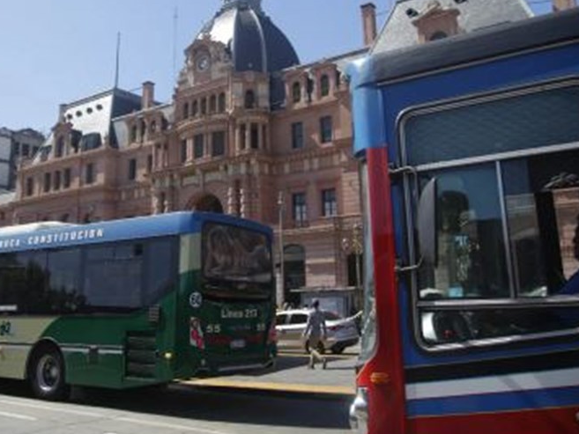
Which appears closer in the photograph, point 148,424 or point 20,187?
point 148,424

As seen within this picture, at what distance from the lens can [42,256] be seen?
1212cm

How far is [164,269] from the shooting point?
10.3m

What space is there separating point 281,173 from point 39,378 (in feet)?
107

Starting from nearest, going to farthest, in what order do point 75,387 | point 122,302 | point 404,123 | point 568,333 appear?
1. point 568,333
2. point 404,123
3. point 122,302
4. point 75,387

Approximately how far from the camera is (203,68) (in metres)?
47.0

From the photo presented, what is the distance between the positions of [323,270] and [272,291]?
92.5 feet

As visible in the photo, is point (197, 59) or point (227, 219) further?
point (197, 59)

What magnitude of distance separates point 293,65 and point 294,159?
396 inches

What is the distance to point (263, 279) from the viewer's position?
38.6 ft

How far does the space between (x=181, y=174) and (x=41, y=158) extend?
2076cm

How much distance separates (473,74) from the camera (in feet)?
12.7

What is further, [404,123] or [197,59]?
[197,59]

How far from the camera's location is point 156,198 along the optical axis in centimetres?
4755

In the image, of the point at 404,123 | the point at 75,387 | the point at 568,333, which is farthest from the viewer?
the point at 75,387

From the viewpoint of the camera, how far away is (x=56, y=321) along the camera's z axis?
37.6 feet

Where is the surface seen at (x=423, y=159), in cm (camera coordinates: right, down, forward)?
(84, -36, 391)

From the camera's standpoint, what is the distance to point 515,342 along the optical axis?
3.49m

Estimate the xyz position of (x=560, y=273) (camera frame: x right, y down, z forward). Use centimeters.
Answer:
(152, 32, 350)

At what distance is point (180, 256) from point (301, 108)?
3373cm

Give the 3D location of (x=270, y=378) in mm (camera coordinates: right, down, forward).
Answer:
(-435, 3772, 14352)

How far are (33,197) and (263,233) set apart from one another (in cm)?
5132

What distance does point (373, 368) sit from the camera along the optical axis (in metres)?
3.81
